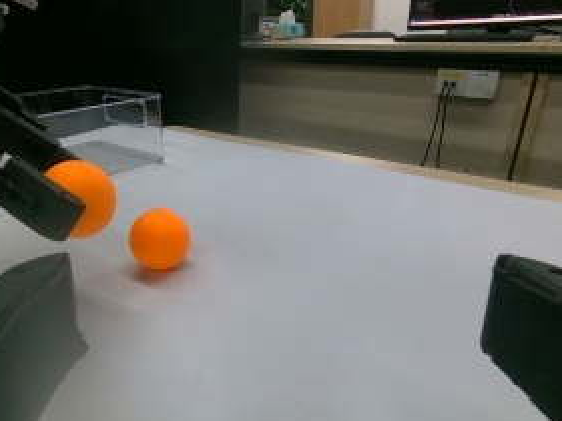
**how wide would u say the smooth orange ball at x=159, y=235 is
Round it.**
Around 4 cm across.

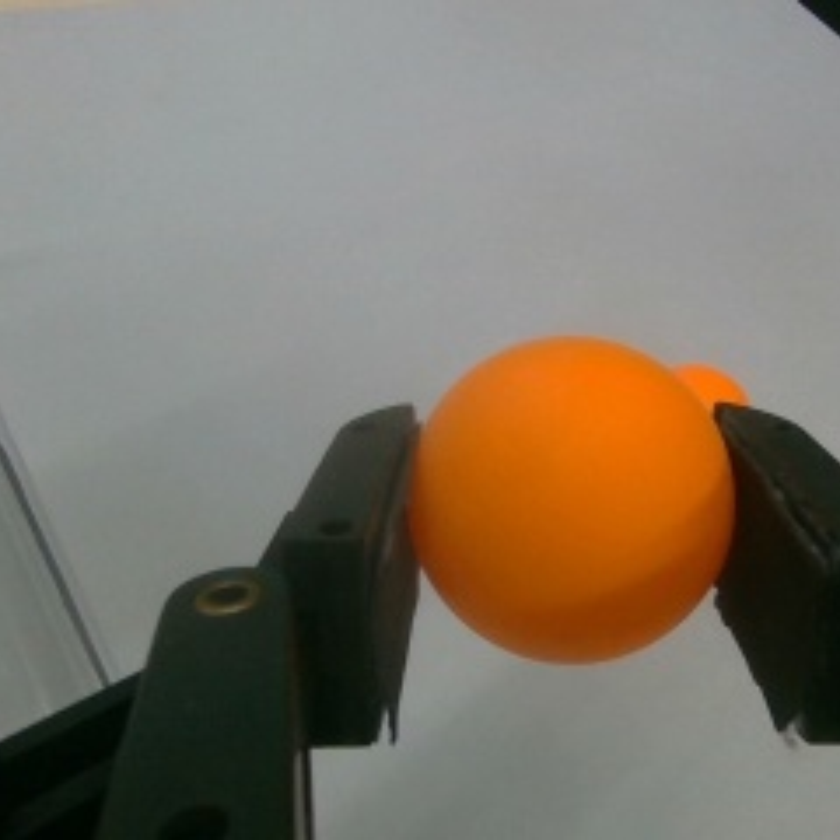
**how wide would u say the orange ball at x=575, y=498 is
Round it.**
Around 4 cm across.

